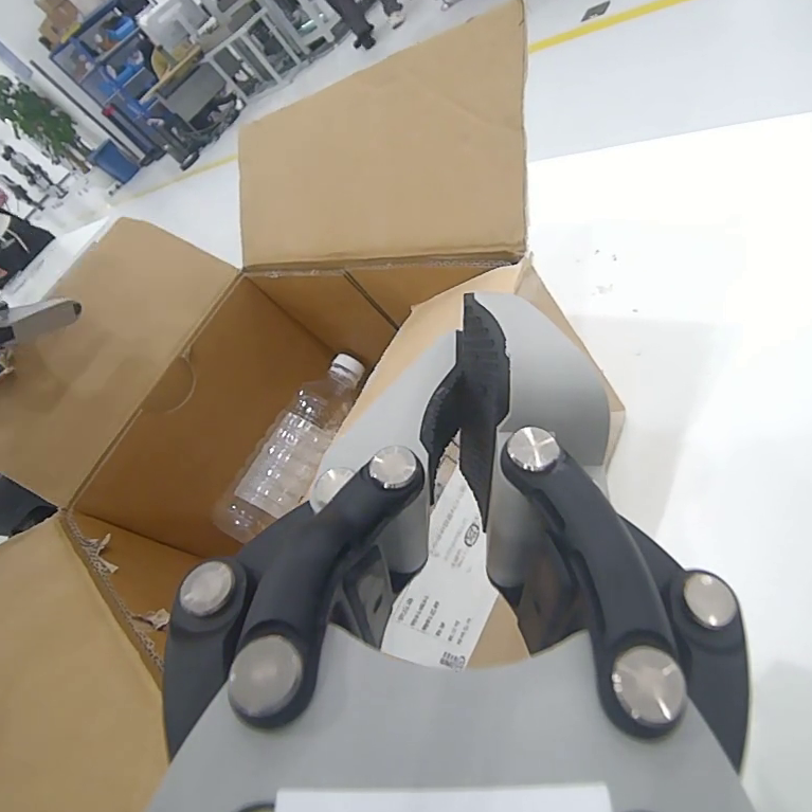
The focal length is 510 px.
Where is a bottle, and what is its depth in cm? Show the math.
Location: (278, 474)
Endpoints: (234, 538), (358, 361)
Apparent size = sqrt((358 - 234)^2 + (538 - 361)^2) = 216 px
True size ≈ 18.3 cm
Distance from the camera = focal length * true size / apparent size = 510 * 18.3 / 216 = 43.2 cm
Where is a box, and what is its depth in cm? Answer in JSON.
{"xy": [94, 416], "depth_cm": 38.8}
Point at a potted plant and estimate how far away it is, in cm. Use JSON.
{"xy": [19, 106], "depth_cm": 472.3}
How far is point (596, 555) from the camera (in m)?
0.07
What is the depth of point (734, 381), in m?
0.32
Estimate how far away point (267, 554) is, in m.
0.07
